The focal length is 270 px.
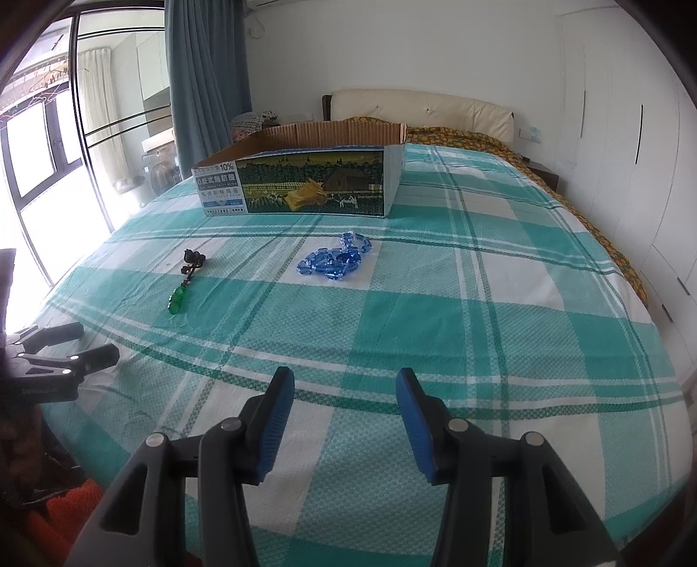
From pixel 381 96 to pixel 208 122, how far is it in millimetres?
1424

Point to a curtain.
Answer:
[204,74]

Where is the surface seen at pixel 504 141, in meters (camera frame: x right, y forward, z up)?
(1.446, 1.764, 1.432)

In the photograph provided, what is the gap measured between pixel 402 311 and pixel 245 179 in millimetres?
259

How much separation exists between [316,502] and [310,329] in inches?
4.38

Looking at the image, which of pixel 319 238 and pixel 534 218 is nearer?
pixel 319 238

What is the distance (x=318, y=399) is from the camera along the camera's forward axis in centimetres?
14.2

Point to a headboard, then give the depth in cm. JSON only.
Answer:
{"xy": [418, 108], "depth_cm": 177.4}

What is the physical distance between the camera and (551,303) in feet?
0.59

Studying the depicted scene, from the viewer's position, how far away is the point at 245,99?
79.60 inches

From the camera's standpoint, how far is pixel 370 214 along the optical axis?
0.30 metres

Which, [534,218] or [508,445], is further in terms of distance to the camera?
[534,218]

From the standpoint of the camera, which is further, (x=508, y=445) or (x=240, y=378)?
(x=240, y=378)

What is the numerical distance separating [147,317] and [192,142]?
1876 millimetres

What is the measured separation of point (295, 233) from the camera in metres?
0.28

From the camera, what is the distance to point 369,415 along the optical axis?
134 millimetres

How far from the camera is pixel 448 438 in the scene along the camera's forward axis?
0.231ft

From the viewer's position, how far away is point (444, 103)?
5.564ft

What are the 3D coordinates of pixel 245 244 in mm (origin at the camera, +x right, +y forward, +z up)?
(-107, 275, 62)
